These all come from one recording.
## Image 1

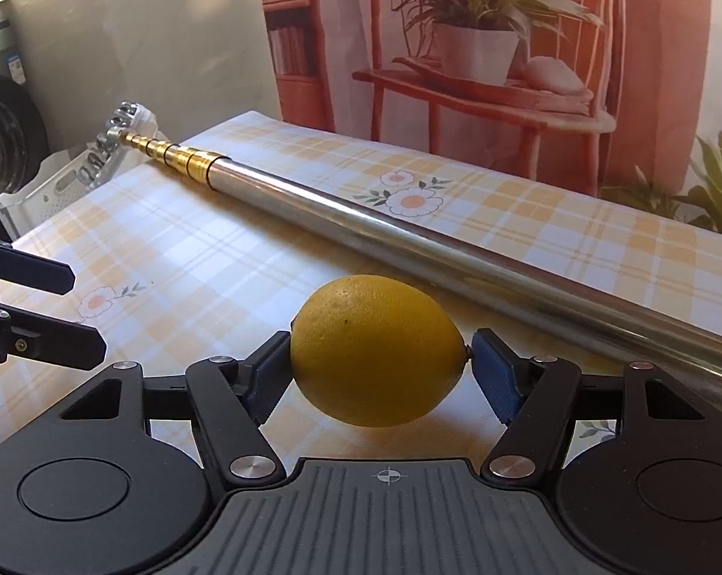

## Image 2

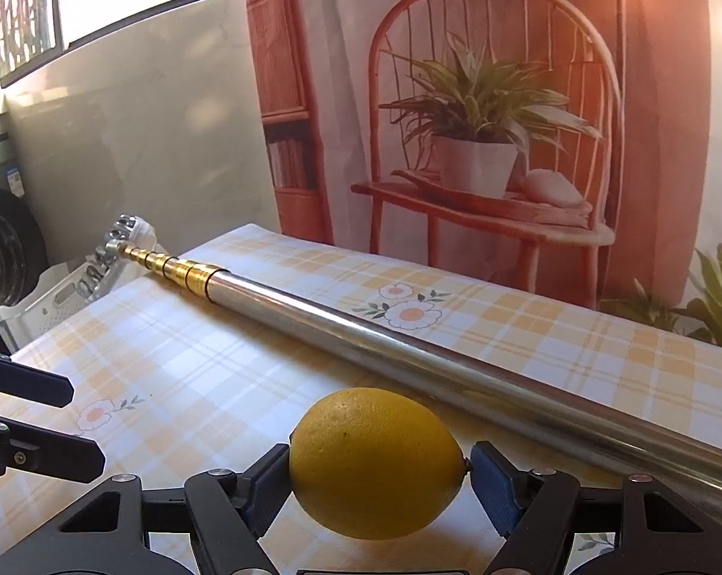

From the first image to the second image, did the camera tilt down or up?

up

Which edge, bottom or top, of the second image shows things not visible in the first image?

top

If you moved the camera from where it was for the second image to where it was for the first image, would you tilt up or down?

down

